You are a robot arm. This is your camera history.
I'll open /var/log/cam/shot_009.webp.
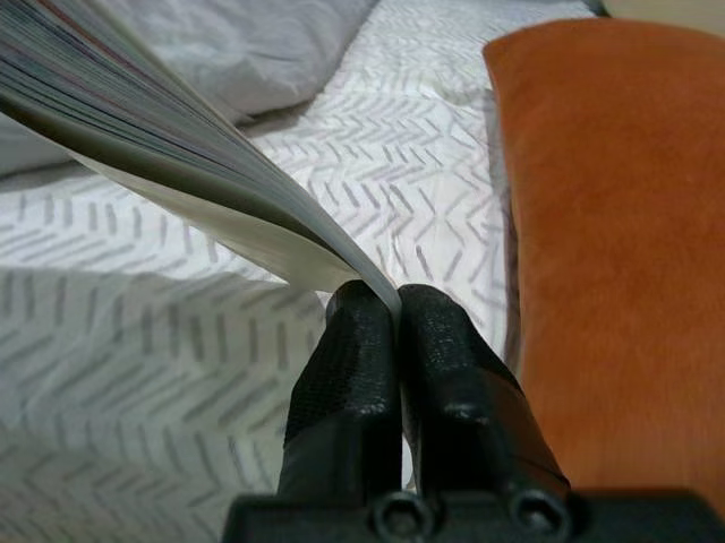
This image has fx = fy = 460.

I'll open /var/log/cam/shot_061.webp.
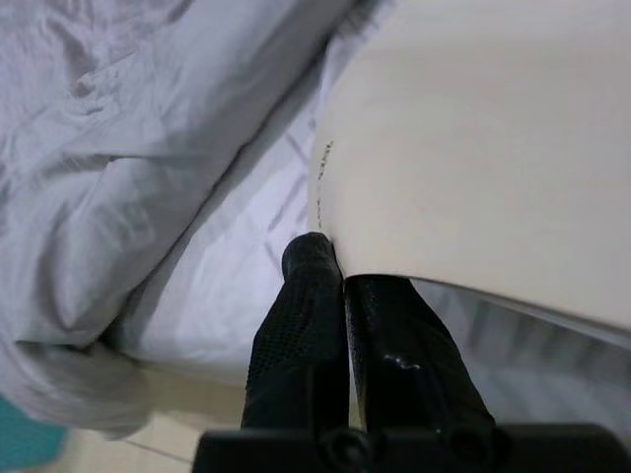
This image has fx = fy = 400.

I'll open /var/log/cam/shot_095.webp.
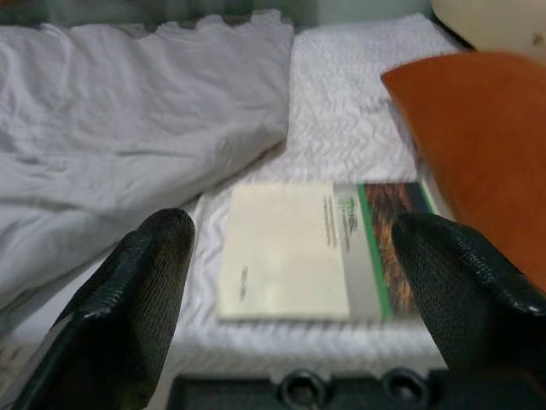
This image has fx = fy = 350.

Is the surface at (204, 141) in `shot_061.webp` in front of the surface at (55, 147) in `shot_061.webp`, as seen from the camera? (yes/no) yes
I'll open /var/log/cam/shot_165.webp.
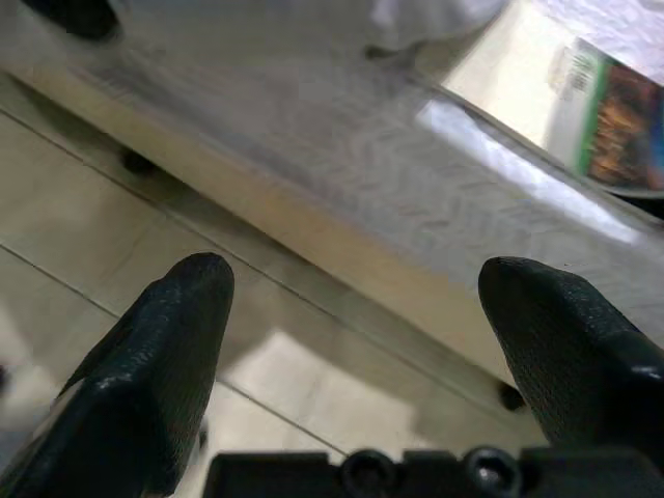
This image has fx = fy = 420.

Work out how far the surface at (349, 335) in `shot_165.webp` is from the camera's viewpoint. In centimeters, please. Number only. 74.5
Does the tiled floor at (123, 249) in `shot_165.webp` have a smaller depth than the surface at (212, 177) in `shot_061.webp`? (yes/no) no
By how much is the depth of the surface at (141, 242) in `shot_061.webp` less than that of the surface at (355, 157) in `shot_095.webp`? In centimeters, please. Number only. 27.6
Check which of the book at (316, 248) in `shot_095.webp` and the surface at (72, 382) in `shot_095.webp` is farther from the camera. book at (316, 248) in `shot_095.webp`
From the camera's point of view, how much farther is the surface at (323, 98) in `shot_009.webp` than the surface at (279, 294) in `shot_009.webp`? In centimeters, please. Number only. 21.4
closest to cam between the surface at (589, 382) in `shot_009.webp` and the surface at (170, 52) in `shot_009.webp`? surface at (589, 382) in `shot_009.webp`
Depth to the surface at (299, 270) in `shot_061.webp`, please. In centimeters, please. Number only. 7.5
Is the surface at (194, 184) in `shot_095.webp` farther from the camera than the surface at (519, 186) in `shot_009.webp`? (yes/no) yes
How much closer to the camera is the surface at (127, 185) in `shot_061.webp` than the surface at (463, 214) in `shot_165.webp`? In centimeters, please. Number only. 17.1
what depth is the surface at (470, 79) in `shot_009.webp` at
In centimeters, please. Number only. 55.6
